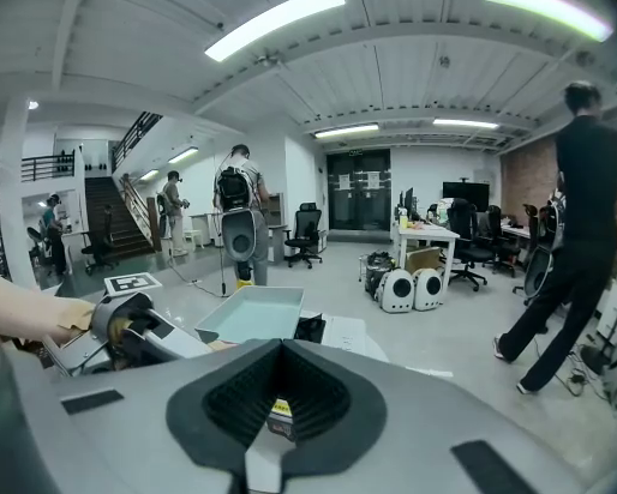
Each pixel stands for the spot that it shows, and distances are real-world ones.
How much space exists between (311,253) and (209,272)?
1894 millimetres

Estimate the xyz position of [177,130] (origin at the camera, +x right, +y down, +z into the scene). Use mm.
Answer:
(-2493, -2349, 2651)

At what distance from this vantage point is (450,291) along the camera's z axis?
1945 mm

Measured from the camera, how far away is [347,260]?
10.793ft

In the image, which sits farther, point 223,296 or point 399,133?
point 399,133

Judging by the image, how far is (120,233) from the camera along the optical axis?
297.9 cm

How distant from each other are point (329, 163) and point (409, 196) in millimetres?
3252

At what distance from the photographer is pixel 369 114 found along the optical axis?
2917 mm

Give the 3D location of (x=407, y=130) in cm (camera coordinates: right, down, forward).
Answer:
(213.9, -245.4, 329.3)

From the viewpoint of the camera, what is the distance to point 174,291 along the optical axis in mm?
2035

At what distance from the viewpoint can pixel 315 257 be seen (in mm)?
3267

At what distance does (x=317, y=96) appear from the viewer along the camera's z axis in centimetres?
243.5

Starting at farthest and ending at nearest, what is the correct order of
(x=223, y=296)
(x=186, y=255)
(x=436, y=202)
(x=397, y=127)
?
(x=436, y=202), (x=397, y=127), (x=186, y=255), (x=223, y=296)

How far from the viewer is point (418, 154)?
3829 millimetres

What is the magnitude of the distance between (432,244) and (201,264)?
380.4 centimetres

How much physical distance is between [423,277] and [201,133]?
4.55m

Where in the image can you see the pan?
(253,309)

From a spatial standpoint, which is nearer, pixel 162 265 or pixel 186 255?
pixel 162 265
